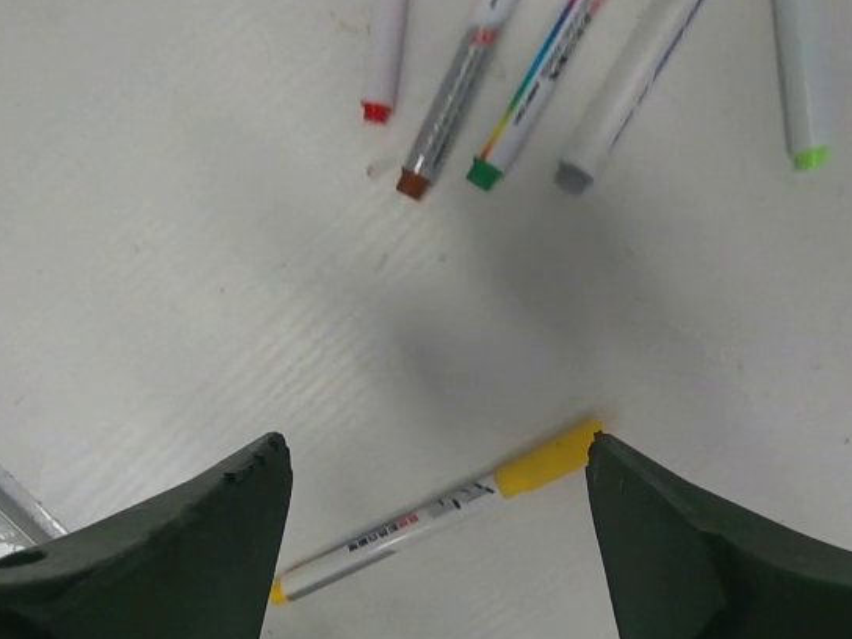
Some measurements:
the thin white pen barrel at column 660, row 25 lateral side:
right
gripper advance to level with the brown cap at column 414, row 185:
87 millimeters
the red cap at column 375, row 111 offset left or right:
21 millimeters left
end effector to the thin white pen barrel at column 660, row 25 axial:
109 millimeters
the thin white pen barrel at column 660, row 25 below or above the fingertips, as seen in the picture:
above
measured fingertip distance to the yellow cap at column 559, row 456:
77 millimeters
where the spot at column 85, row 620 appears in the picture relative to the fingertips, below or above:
below
